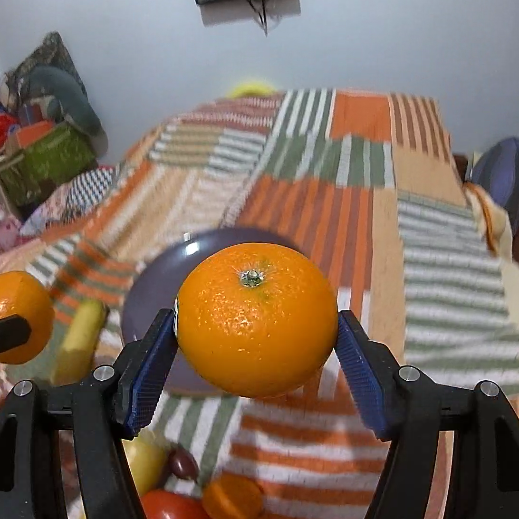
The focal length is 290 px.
Does the width of the stickered orange at (255, 307) fall short of 4cm? Yes or no?

no

To get the stickered orange at (255, 307) over to the dark purple plate at (152, 292), would it have to go right or left in the image?

left

Which way, closer to the camera or farther from it, must the stickered orange at (255, 307) be carried to arrive at the dark purple plate at (152, 292)?

farther

